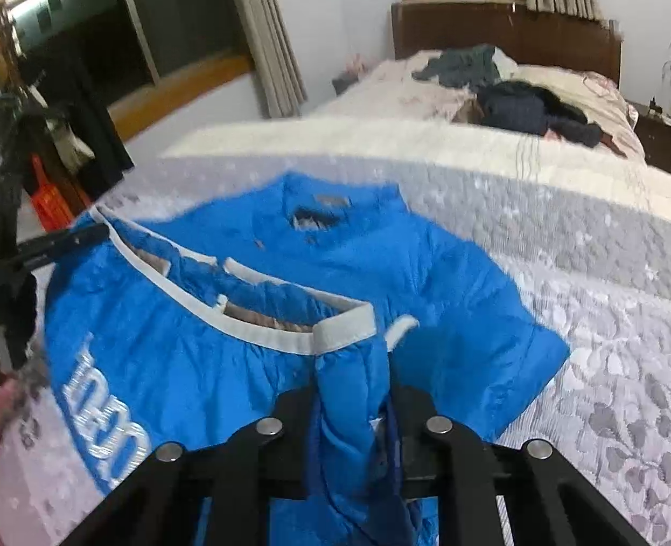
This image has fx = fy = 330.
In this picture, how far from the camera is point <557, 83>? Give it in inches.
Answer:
Maybe 55.4 inches.
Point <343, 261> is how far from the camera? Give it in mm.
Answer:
That's 298 millimetres.
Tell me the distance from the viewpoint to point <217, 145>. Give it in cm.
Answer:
I'd estimate 71.8 centimetres.
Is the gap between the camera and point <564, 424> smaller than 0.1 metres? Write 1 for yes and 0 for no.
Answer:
0
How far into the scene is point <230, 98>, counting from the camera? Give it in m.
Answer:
That's 1.791 metres.
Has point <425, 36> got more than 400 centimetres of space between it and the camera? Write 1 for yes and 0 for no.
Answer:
0
